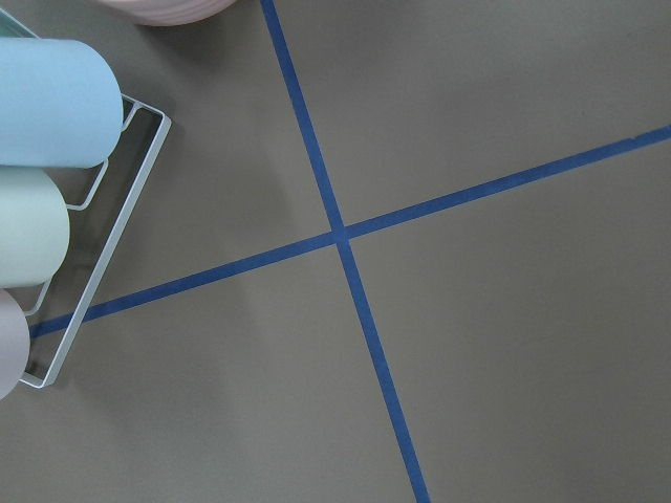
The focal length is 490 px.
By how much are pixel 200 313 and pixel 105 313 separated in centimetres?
7.4

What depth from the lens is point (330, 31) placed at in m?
0.380

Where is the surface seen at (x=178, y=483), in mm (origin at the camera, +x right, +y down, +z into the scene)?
(-119, 174, 369)

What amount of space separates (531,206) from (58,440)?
1.323 feet

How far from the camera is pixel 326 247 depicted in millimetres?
373

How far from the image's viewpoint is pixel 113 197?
378 millimetres

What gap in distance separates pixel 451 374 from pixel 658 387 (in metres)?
0.153

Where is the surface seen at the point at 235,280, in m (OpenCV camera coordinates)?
(-0.077, 0.020, 0.374)

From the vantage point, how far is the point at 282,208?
1.232ft

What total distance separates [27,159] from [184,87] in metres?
0.149

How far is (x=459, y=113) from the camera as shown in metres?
0.374

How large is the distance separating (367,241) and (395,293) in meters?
0.045

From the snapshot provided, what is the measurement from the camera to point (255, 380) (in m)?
0.371

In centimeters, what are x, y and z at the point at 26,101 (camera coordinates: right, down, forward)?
(-15.8, -7.9, 24.9)

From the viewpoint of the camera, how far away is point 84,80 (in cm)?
27.0

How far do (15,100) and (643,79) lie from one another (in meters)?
0.419

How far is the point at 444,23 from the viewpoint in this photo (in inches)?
14.84

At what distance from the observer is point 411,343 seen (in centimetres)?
36.8
